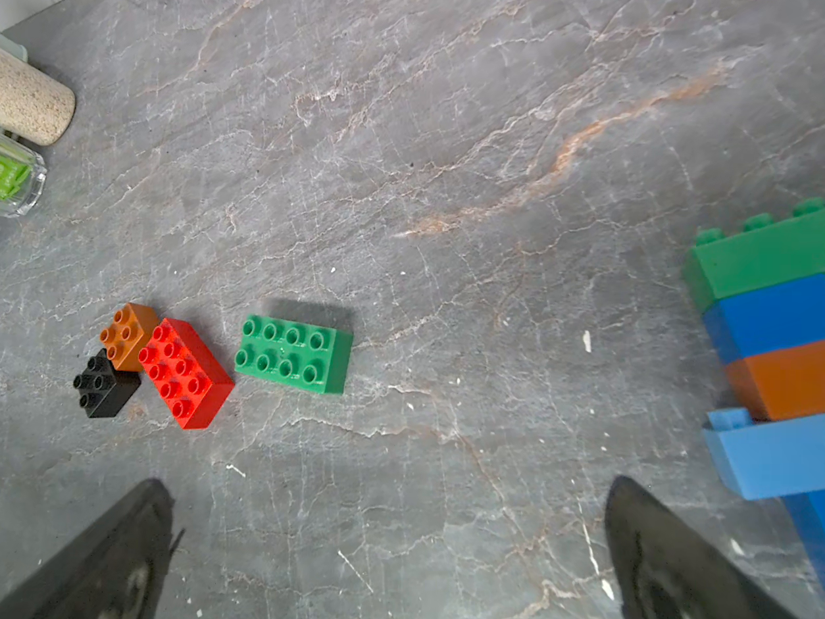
- What's the spacing between the jaw tips and the orange square at 824,375? Answer in a sentence.
- From the fingertips, the distance to the orange square at 824,375 comes to 0.145 metres.
